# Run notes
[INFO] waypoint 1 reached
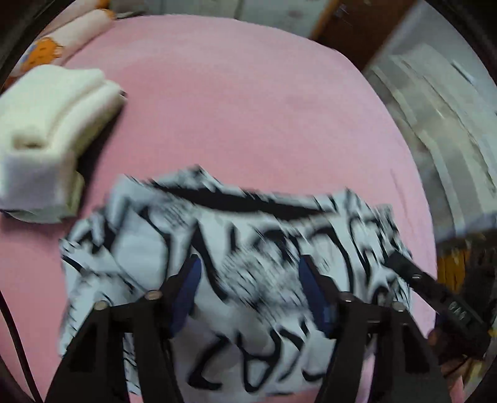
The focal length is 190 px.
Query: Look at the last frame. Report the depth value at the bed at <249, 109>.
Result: 37.6 cm
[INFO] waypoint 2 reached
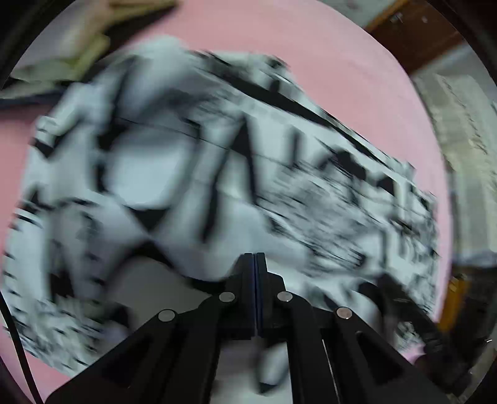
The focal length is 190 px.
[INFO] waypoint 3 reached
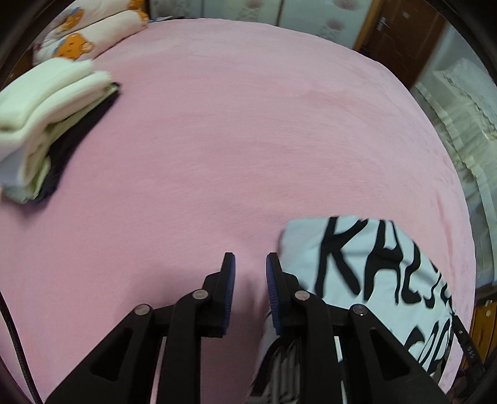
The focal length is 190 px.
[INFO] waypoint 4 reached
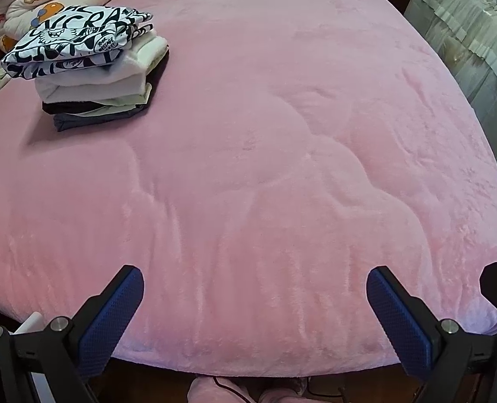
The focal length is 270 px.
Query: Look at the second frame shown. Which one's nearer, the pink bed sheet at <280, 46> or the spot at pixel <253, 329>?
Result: the spot at pixel <253, 329>
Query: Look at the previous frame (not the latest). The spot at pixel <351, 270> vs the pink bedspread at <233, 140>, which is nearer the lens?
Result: the spot at pixel <351, 270>
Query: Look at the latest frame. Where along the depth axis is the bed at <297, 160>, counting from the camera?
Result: 51.7 cm
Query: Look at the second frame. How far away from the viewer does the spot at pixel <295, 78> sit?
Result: 20.8 cm
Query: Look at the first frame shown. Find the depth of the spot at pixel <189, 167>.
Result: 28.4 cm
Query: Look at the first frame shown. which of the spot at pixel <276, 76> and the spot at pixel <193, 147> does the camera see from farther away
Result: the spot at pixel <276, 76>
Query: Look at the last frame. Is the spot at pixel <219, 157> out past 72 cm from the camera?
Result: no
